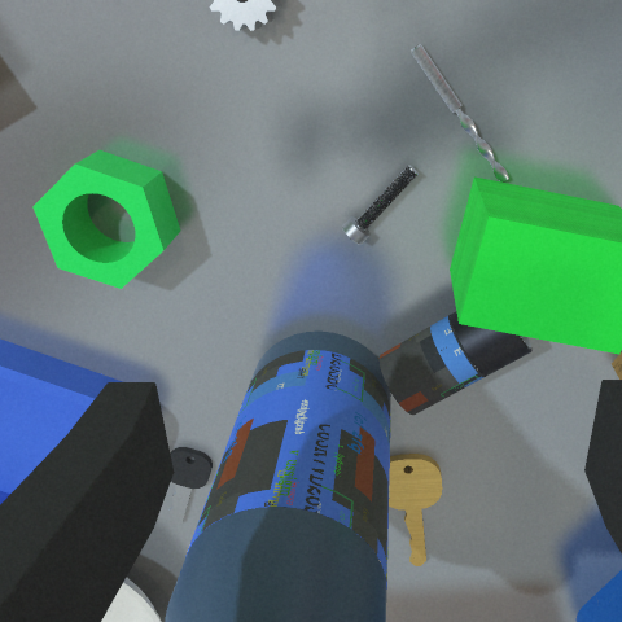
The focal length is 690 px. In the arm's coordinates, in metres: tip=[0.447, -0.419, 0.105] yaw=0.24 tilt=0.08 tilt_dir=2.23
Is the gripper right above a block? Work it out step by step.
Block: pixel (550, 266)
Going straight down, the gripper lands at: (387, 232)
Gap right in the picture ≈ 0.049 m
Gap up in the picture ≈ 0.006 m, ignoring height (the point only appears below the landing spot because of the viewpoint)
Picture right, in the arm's axes = (cos(yaw), sin(yaw)) = (cos(0.24), sin(0.24)) = (0.971, 0.238)
Picture up, in the arm's axes = (-sin(yaw), cos(yaw)) = (-0.238, 0.971)
Move = gap right × picture right + gap up × picture up = 0.049 × (0.971, 0.238) + 0.006 × (-0.238, 0.971) = (0.046, 0.017) m
New position = tip + move = (0.447, -0.419) + (0.046, 0.017) = (0.493, -0.402) m
Distance to move = √(0.046² + 0.017²) = 0.049 m
Lined up (within 0.02 m)? 0.049 ≥ 0.02, so no
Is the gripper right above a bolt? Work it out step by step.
Bolt: pixel (379, 206)
Going straight down, the gripper lands at: (387, 232)
Gap right in the picture ≈ -0.003 m
Gap up in the picture ≈ 0.012 m
Picture right, in the arm's axes = (cos(yaw), sin(yaw)) = (cos(0.24), sin(0.24)) = (0.971, 0.238)
Picture up, in the arm's axes = (-sin(yaw), cos(yaw)) = (-0.238, 0.971)
Move = gap right × picture right + gap up × picture up = -0.003 × (0.971, 0.238) + 0.012 × (-0.238, 0.971) = (-0.006, 0.011) m
New position = tip + move = (0.447, -0.419) + (-0.006, 0.011) = (0.441, -0.408) m
Distance to move = √((-0.006)² + 0.011²) = 0.013 m
Lined up (within 0.02 m)? 0.013 < 0.02, so yes
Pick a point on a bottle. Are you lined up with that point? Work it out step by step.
Bottle: pixel (297, 495)
Going straight down, the gripper lands at: (387, 232)
Gap right in the picture ≈ -0.022 m
Gap up in the picture ≈ -0.040 m
Picture right, in the arm's axes = (cos(yaw), sin(yaw)) = (cos(0.24), sin(0.24)) = (0.971, 0.238)
Picture up, in the arm's axes = (-sin(yaw), cos(yaw)) = (-0.238, 0.971)
Move = gap right × picture right + gap up × picture up = -0.022 × (0.971, 0.238) + (-0.040) × (-0.238, 0.971) = (-0.012, -0.044) m
New position = tip + move = (0.447, -0.419) + (-0.012, -0.044) = (0.435, -0.463) m
Distance to move = √((-0.012)² + (-0.044)²) = 0.046 m
Lined up (within 0.02 m)? 0.046 ≥ 0.02, so no
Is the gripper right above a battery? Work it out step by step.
Battery: pixel (446, 362)
Going straight down, the gripper lands at: (387, 232)
Gap right in the picture ≈ 0.021 m
Gap up in the picture ≈ -0.038 m
Picture right, in the arm's axes = (cos(yaw), sin(yaw)) = (cos(0.24), sin(0.24)) = (0.971, 0.238)
Picture up, in the arm's axes = (-sin(yaw), cos(yaw)) = (-0.238, 0.971)
Move = gap right × picture right + gap up × picture up = 0.021 × (0.971, 0.238) + (-0.038) × (-0.238, 0.971) = (0.029, -0.032) m
New position = tip + move = (0.447, -0.419) + (0.029, -0.032) = (0.476, -0.451) m
Distance to move = √(0.029² + (-0.032)²) = 0.043 m
Lined up (within 0.02 m)? 0.043 ≥ 0.02, so no
